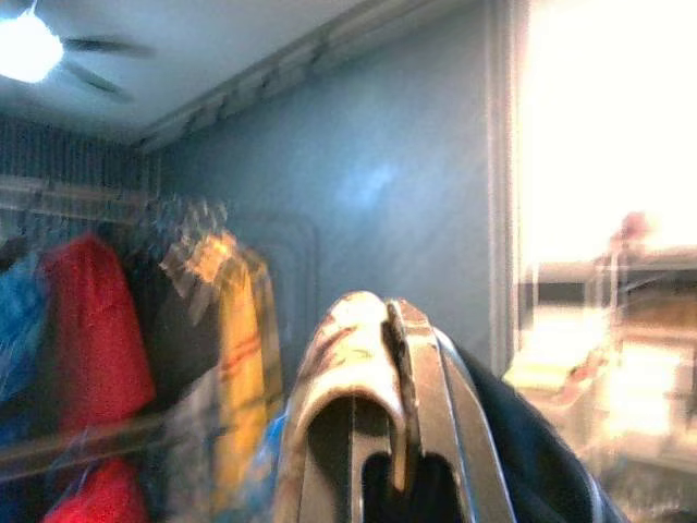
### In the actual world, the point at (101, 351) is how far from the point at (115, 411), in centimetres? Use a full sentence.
The point at (101, 351) and the point at (115, 411) sit about 11.4cm from each other.

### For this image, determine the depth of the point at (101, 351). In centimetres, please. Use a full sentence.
The distance from the camera to the point at (101, 351) is 80.1cm.

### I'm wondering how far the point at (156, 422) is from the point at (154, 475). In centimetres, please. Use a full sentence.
Going straight from the point at (154, 475) to the point at (156, 422) covers 9.9cm.

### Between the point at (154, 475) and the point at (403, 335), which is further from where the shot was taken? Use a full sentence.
Of the point at (403, 335) and the point at (154, 475), the more remote from the camera is the point at (154, 475).

